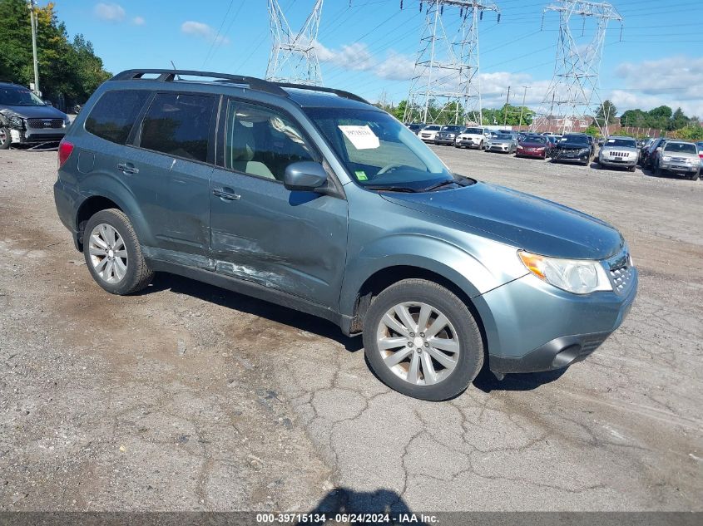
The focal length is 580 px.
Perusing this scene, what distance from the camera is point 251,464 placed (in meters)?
3.04

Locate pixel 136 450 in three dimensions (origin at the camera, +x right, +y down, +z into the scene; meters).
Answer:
(-1.15, 1.00, 3.07)

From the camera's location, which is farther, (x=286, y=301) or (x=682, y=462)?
(x=286, y=301)

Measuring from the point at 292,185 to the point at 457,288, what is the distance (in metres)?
1.27

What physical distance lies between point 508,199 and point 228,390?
244cm

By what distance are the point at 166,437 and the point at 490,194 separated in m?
2.82

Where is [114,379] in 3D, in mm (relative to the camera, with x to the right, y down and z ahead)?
(-1573, 773, 3820)

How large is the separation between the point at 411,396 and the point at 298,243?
1308 millimetres

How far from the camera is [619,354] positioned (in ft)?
15.6

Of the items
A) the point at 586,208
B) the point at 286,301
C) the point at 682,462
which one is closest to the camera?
the point at 682,462

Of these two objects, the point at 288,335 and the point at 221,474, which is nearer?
the point at 221,474

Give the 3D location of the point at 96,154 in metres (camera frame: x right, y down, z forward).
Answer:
(-2.28, -0.97, 5.14)

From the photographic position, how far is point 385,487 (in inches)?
115

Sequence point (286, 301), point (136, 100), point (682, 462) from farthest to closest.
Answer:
point (136, 100)
point (286, 301)
point (682, 462)

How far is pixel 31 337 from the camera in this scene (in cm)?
434

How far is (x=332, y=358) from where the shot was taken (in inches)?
171

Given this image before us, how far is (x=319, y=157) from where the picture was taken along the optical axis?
4.07 meters

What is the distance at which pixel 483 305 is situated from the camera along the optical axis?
3.41 metres

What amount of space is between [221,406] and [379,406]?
100 centimetres

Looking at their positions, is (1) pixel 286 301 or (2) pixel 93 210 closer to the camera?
(1) pixel 286 301

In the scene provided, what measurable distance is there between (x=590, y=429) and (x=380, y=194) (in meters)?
2.01

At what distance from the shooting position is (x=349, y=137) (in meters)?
4.37

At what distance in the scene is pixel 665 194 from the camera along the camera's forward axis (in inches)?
696
